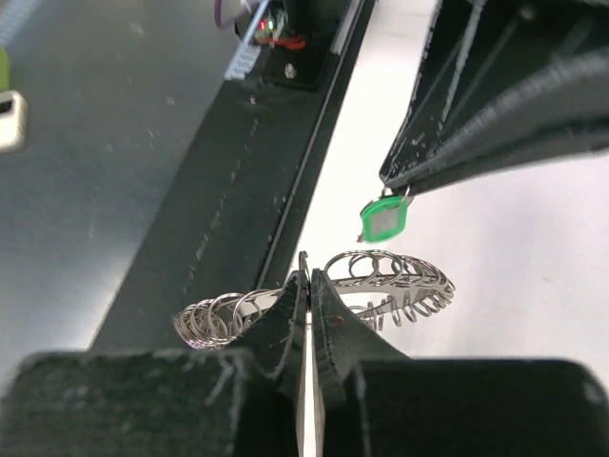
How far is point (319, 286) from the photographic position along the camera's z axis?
12.8cm

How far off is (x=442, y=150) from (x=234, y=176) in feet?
1.08

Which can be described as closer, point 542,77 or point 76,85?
point 542,77

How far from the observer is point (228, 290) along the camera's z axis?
39.2 centimetres

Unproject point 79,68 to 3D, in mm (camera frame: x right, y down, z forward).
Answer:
(-294, -209, 540)

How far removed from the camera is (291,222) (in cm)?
41.4

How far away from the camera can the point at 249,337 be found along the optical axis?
3.46 inches

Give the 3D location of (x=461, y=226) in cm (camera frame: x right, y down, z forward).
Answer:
(15.0, -0.2, 38.9)

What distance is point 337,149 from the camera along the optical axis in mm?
440

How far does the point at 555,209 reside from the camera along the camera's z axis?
385mm

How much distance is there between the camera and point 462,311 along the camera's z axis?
35.7cm

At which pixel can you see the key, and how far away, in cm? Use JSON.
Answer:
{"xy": [383, 218], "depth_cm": 18.9}

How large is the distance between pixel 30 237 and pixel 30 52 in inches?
11.30

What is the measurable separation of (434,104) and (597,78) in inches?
2.69

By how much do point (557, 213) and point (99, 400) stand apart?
436 mm

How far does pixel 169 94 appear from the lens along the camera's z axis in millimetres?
503

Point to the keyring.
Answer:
(390, 278)

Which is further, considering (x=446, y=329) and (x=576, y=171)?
(x=576, y=171)
